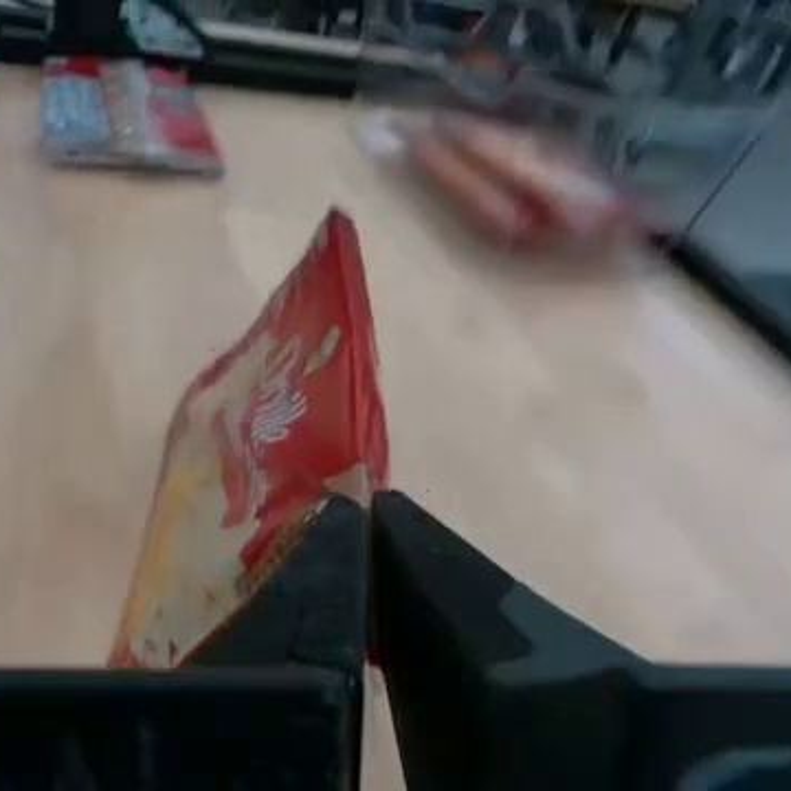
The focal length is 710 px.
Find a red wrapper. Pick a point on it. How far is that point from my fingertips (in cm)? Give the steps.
Where the fingertips would meet: at (359, 520), depth ≈ 10.9 cm
Red wrapper: at (121, 113), depth ≈ 44.6 cm
Ahead = object depth - fingertip depth = 44.6 - 10.9 = 33.7 cm
Right of the fingertips ≈ -11.6 cm
Down from the fingertips ≈ -19.8 cm
Straight-line distance = √(ahead² + right² + down²) = √(33.7² + (-11.6)² + (-19.8)²) = 40.8 cm
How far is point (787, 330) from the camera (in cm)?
39.9
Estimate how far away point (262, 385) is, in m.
0.157
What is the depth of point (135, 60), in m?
0.525
